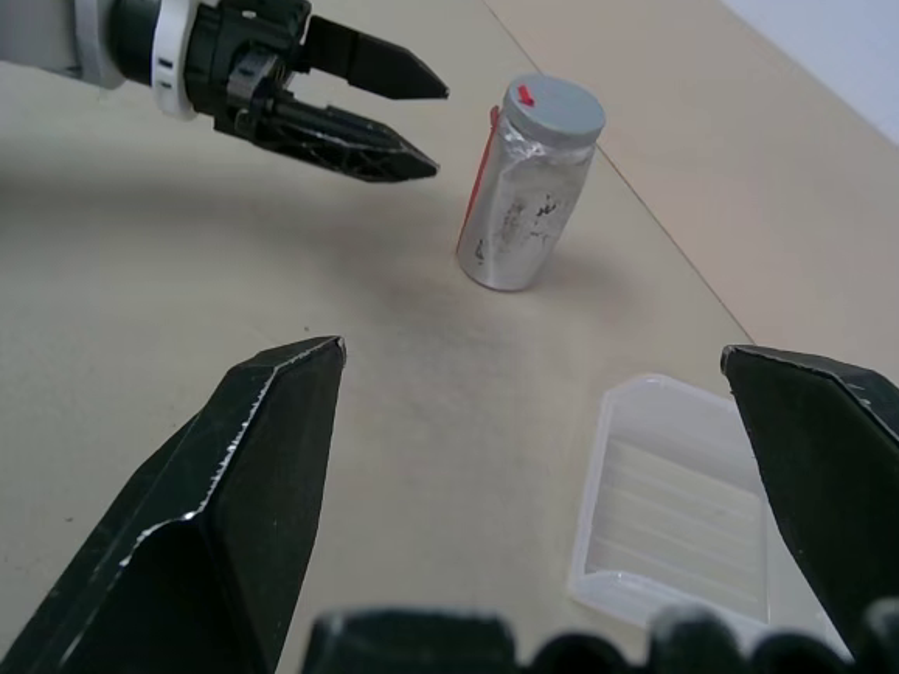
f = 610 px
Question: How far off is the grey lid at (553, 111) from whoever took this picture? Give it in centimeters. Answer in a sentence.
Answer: From where the picture was taken, the grey lid at (553, 111) is about 29.0 centimeters away.

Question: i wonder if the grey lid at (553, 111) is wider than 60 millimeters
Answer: No

